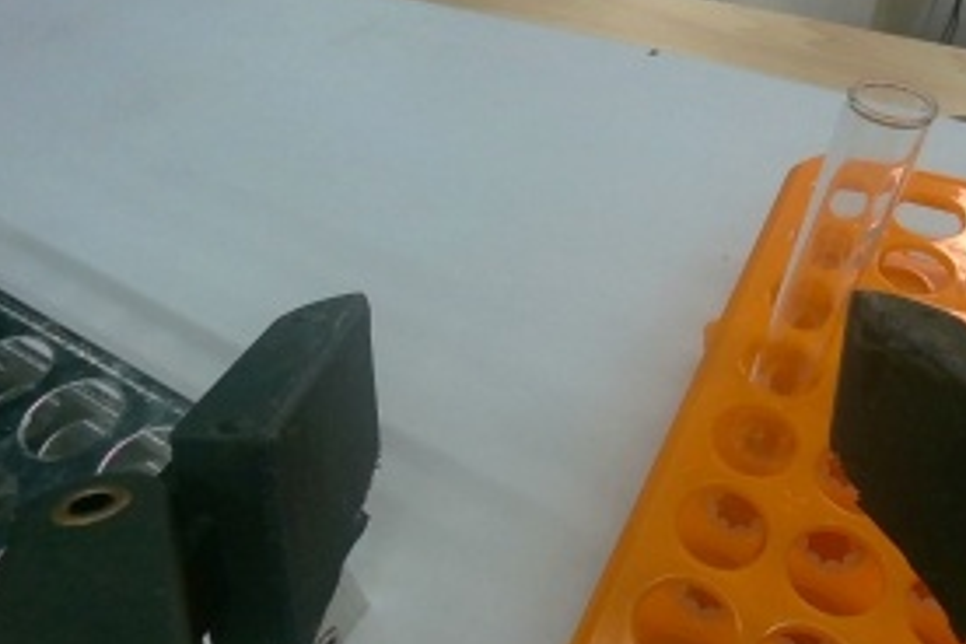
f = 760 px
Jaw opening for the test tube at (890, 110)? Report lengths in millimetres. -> 15
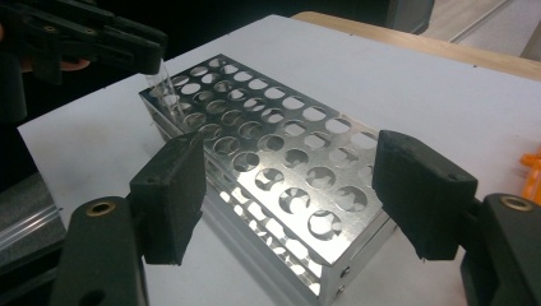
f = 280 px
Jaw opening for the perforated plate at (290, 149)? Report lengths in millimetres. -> 101
